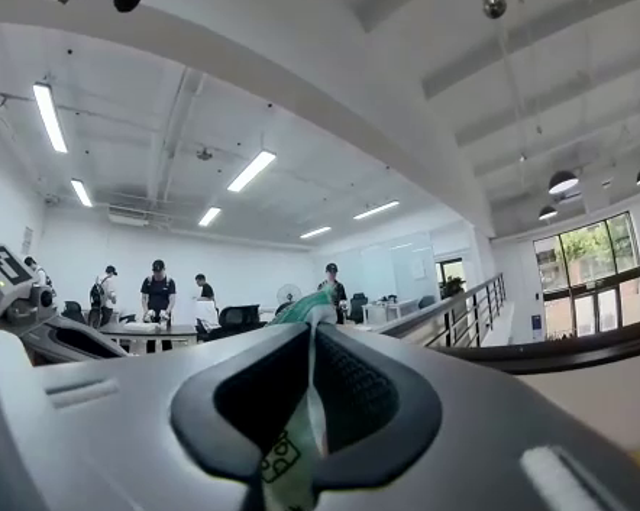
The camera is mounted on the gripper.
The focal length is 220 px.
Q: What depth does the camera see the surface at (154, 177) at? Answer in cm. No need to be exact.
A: 353cm
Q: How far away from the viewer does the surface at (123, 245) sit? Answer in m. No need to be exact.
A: 4.30m
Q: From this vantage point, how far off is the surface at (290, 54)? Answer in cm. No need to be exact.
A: 79cm
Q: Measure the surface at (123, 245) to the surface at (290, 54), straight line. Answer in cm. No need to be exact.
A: 589cm
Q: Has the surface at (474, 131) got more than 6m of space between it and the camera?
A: no
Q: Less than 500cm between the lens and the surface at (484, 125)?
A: yes
